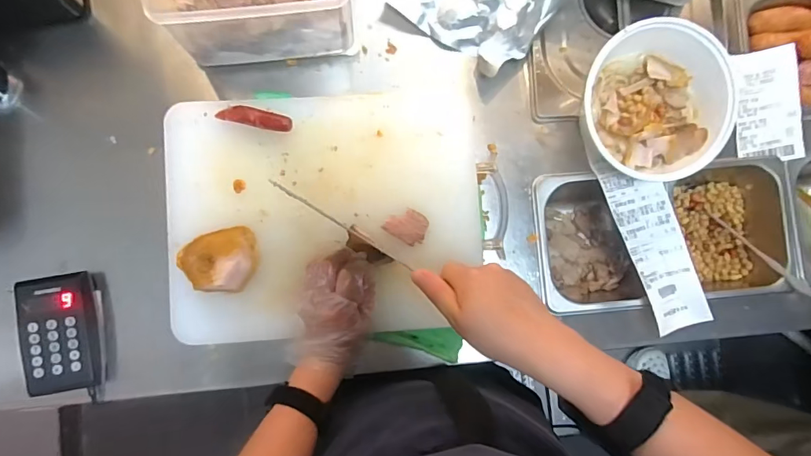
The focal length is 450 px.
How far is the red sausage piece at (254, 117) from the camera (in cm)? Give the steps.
Endpoints: (218, 111), (292, 127)
Real size ≈ 8.5 cm
Size in pixels = sqrt((292 - 218)^2 + (127 - 111)^2) = 76 px
Distance = focal length * real size / size in pixels = 450 * 8.5 / 76 = 50.3 cm
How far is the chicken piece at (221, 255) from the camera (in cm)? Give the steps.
Endpoints: (176, 259), (258, 259)
Real size ≈ 9.0 cm
Size in pixels = 258 - 176 = 82 px
Distance = focal length * real size / size in pixels = 450 * 9.0 / 82 = 49.4 cm
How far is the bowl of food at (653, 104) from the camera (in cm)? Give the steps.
Endpoints: (659, 18), (659, 180)
Real size ≈ 18.5 cm
Size in pixels = 180 - 18 = 162 px
Distance = focal length * real size / size in pixels = 450 * 18.5 / 162 = 51.4 cm
